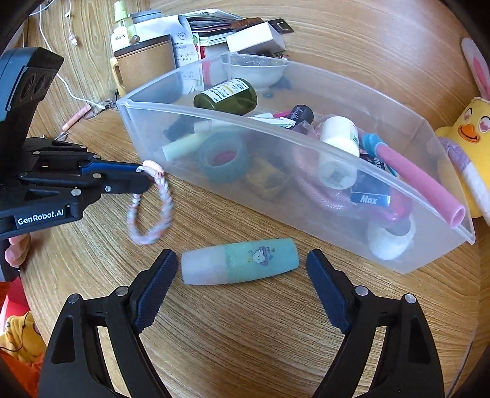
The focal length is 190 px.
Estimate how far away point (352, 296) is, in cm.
6.5
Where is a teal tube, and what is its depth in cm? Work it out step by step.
Location: (242, 260)
Endpoints: (237, 242), (242, 282)
Apparent span = √((242 - 237)² + (282 - 242)²) = 40 px
True span ≈ 2.4 cm
Distance from the camera = focal length · true span / apparent span = 190 · 2.4 / 40 = 11.4 cm
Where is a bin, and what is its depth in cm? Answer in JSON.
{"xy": [306, 147], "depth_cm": 7.3}
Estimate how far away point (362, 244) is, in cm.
10.5
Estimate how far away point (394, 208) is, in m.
0.069
